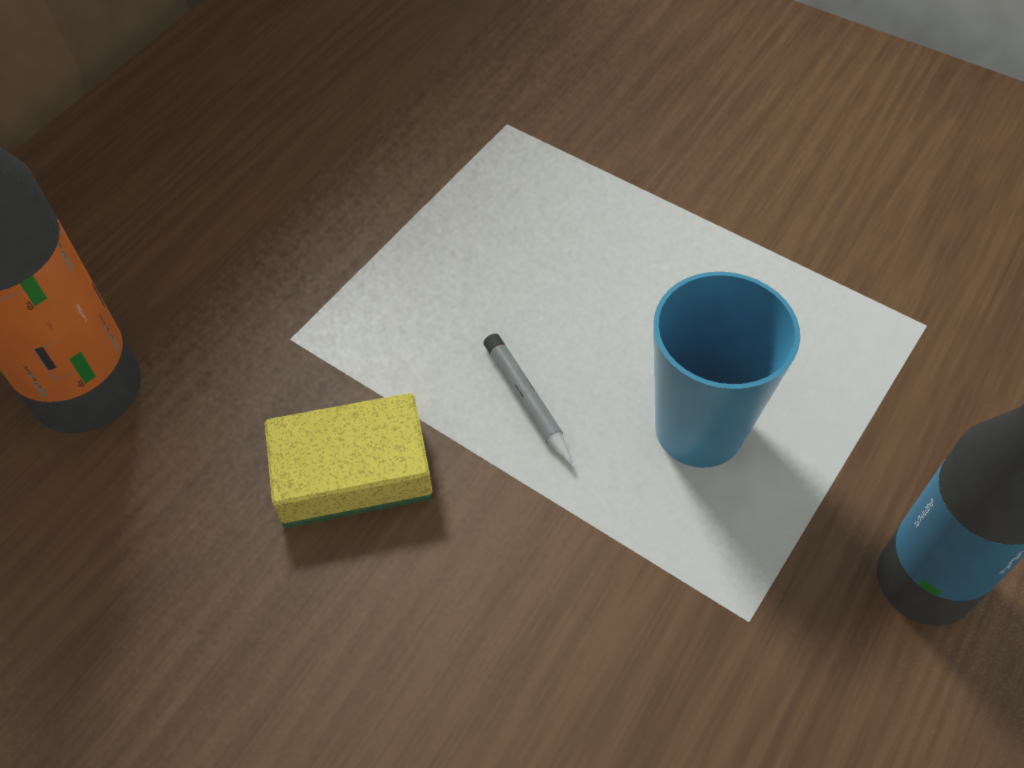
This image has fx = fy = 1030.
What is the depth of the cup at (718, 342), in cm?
67.9
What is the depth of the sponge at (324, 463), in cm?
63.6
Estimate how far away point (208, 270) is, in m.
0.774
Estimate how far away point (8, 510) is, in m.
0.665
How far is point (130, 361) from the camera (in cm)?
70.1
